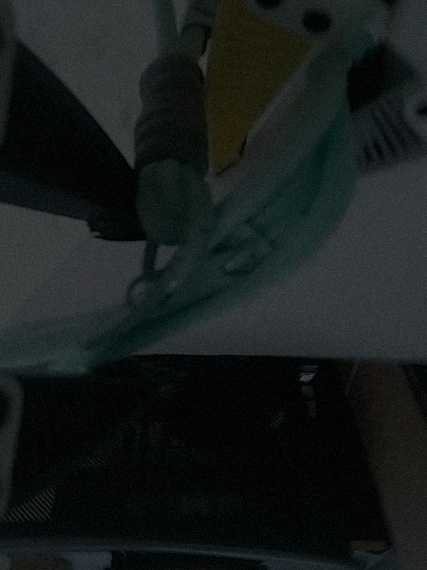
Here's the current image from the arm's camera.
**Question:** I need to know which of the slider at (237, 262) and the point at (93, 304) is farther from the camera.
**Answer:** point at (93, 304)

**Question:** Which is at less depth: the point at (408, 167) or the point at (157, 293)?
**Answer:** point at (157, 293)

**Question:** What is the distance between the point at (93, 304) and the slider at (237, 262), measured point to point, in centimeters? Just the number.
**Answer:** 37.9

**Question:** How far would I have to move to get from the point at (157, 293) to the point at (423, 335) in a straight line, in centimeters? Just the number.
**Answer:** 49.0

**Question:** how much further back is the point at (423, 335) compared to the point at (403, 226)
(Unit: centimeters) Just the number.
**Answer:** 12.8

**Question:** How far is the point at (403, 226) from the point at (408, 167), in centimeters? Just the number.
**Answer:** 6.2

